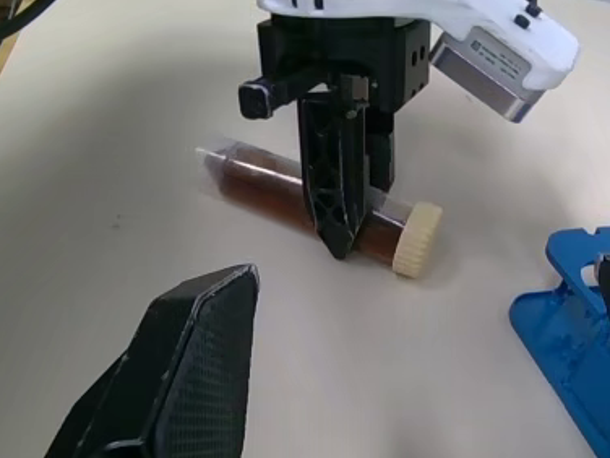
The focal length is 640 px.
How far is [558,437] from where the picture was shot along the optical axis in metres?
0.223

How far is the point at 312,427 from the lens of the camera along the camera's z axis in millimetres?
211

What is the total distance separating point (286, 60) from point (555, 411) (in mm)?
165

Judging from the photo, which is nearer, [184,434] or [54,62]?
[184,434]

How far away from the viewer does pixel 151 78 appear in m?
0.381

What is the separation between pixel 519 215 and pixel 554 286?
5.4 cm

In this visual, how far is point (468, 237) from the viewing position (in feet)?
1.016

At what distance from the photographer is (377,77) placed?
0.232 m

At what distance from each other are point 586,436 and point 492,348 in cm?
5.1

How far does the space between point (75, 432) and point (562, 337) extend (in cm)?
22.1

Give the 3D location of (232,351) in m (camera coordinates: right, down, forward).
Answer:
(-0.010, 0.017, 0.088)

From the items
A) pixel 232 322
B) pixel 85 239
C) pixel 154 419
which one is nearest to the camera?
pixel 154 419

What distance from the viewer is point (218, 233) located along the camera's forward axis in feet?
0.932

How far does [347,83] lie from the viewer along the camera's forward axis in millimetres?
236

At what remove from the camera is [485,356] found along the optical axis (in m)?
0.250

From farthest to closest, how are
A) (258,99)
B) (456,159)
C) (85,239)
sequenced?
1. (456,159)
2. (85,239)
3. (258,99)

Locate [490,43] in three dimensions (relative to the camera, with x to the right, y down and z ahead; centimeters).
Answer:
(6.1, -6.0, 20.8)

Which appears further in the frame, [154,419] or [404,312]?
[404,312]

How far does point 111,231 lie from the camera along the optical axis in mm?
275

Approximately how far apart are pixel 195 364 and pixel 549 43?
6.89 inches

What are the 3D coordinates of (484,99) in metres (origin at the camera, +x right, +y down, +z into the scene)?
(0.063, -0.045, 0.224)

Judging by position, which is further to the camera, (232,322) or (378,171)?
(378,171)

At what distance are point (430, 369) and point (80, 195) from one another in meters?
0.167
